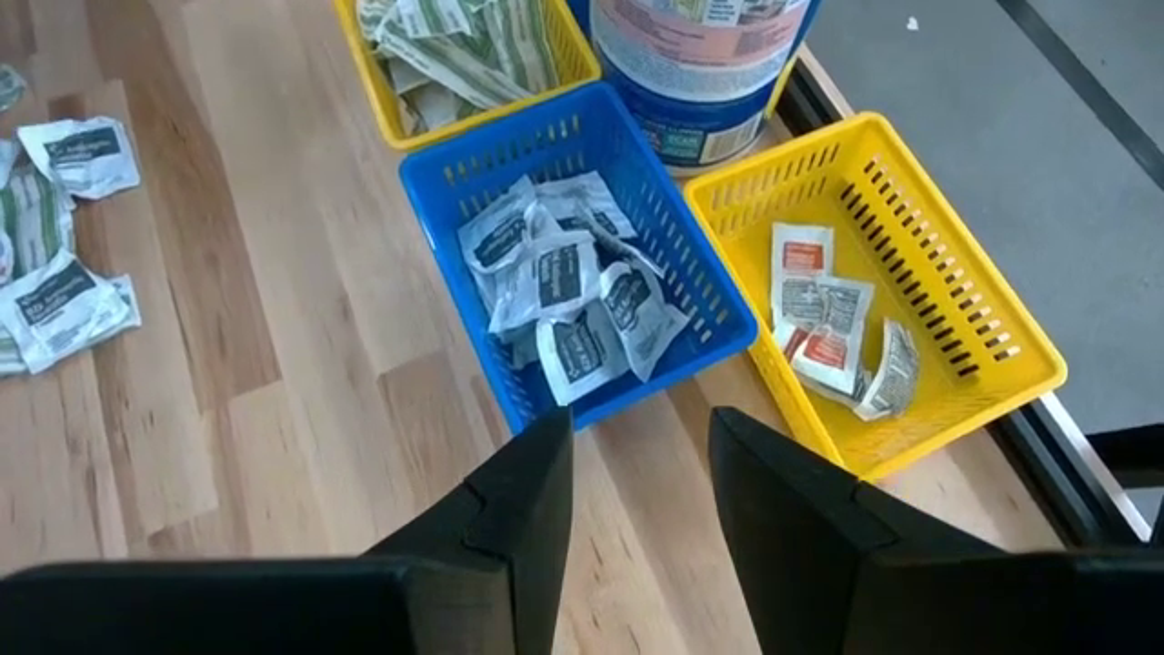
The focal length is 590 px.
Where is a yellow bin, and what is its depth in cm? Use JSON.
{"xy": [842, 179], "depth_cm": 32.1}
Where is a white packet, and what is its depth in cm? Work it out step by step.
Location: (579, 348)
Edge pixels: (542, 366), (619, 338)
Size in pixels = √((619 - 542)² + (366 - 338)²) = 82 px
Real size ≈ 4.0 cm
Distance from the camera = focal length · real size / size in pixels = 590 · 4.0 / 82 = 28.8 cm
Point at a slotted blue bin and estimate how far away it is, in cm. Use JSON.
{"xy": [571, 135], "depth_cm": 31.1}
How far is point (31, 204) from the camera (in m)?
0.33
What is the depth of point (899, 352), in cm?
29.3
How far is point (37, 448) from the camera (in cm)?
28.8
